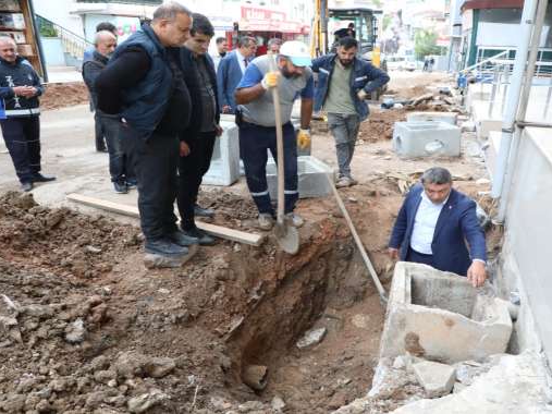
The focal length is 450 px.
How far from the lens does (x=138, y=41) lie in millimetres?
2935

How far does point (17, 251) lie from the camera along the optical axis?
3778 millimetres

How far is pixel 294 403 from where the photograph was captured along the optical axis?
330cm

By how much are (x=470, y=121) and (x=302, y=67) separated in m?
6.74

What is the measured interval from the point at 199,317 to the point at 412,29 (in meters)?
76.6

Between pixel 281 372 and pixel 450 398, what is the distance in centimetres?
198

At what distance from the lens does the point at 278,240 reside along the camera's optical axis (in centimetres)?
426

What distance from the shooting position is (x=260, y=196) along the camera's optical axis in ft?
14.0

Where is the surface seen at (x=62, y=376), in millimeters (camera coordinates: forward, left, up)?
(2380, 1086, -866)

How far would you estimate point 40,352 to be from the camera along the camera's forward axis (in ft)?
8.25

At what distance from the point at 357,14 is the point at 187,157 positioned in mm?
13929

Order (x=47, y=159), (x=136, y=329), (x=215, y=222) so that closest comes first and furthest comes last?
1. (x=136, y=329)
2. (x=215, y=222)
3. (x=47, y=159)

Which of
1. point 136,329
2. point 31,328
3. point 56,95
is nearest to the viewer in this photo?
point 31,328

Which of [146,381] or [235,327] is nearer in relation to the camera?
[146,381]

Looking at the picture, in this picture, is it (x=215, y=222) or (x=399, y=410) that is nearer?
(x=399, y=410)

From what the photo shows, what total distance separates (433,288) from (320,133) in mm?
6425

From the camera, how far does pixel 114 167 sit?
16.9ft

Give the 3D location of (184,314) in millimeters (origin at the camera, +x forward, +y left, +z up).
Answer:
(3316, 660, -781)

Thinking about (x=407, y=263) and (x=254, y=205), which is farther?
(x=254, y=205)

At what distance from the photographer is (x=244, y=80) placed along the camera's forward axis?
3.77m

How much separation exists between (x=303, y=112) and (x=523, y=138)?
1990 mm

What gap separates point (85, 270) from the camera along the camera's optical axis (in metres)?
3.64

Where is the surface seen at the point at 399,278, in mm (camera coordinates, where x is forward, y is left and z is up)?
(2916, -820, -475)
